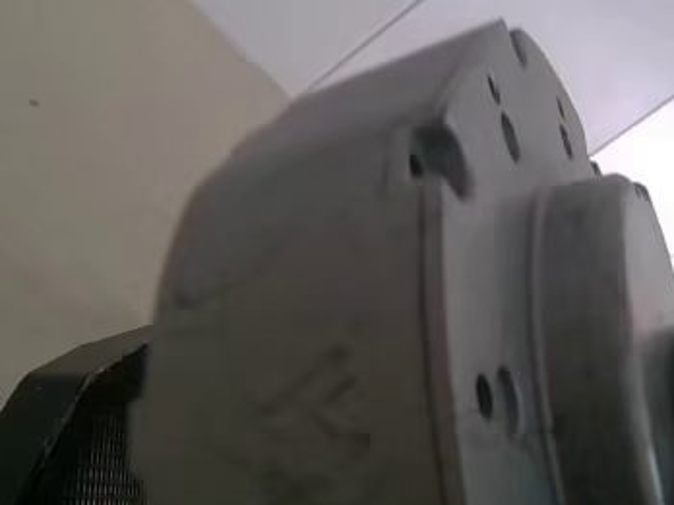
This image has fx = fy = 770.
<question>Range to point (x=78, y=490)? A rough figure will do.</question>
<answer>3 inches.</answer>
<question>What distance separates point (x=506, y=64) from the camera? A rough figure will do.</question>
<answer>3 inches.</answer>
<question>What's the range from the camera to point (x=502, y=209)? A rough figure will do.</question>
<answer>3 inches.</answer>
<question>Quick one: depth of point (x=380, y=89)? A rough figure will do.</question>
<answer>3 inches.</answer>
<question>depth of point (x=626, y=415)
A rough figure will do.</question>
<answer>3 inches.</answer>
